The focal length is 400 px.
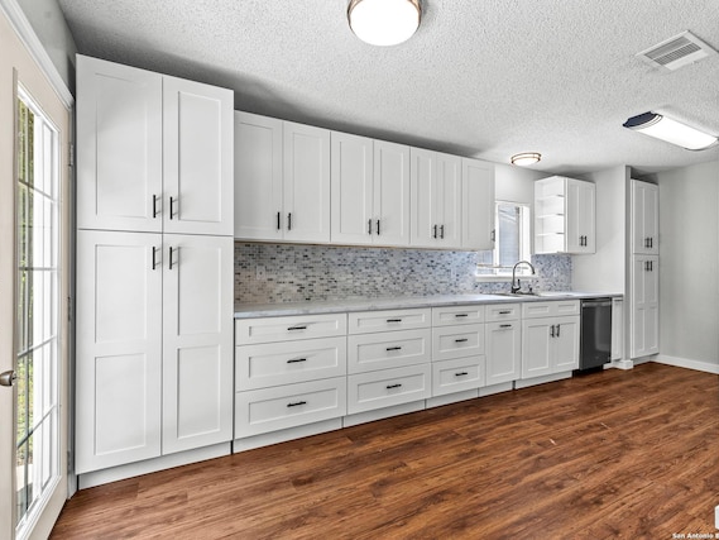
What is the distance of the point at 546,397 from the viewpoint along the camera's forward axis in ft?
12.0

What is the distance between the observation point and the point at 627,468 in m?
2.30

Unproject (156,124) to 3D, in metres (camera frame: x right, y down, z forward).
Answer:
(-1.15, -0.82, 2.33)

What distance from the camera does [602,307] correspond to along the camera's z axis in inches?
179

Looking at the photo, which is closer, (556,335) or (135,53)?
(135,53)

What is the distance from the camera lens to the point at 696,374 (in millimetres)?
4425

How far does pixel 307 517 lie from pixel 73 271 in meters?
1.71

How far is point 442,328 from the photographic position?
338 centimetres

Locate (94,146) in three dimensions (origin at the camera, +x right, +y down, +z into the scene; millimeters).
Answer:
(-1395, -653, 2183)

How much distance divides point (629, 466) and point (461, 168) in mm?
2751

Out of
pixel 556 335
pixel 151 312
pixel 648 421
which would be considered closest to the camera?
pixel 151 312

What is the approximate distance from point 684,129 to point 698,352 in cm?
296

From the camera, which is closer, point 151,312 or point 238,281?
point 151,312

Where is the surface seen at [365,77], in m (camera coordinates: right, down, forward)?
(0.05, -1.27, 2.65)

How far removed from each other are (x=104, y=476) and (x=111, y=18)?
2.39m

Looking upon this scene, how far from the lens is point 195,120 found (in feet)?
8.00

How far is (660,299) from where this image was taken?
5.09 metres

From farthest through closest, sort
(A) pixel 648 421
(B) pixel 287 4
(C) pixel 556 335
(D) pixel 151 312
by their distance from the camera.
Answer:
(C) pixel 556 335 → (A) pixel 648 421 → (D) pixel 151 312 → (B) pixel 287 4

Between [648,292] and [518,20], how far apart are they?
443 cm

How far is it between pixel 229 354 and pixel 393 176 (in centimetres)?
202

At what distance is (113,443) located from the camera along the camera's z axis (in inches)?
87.1

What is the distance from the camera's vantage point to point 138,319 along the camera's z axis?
2266mm
